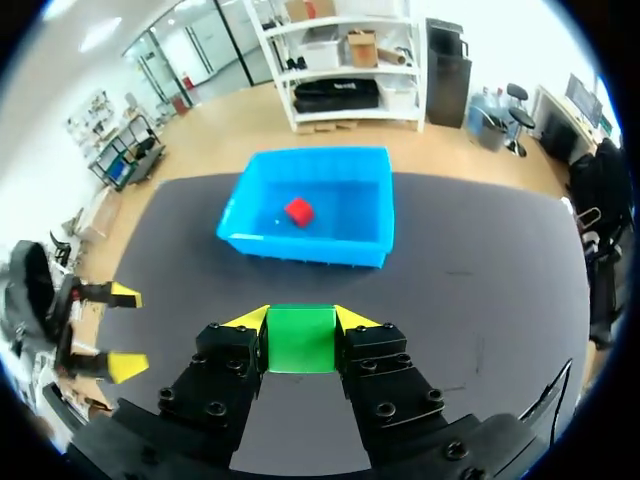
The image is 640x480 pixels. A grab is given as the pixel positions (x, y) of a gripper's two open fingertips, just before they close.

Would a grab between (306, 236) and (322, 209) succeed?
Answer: No

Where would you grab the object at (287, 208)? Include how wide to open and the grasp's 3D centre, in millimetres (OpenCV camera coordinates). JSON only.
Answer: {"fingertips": [[289, 227], [313, 205]], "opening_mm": 52, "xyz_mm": [-12, -26, 331]}

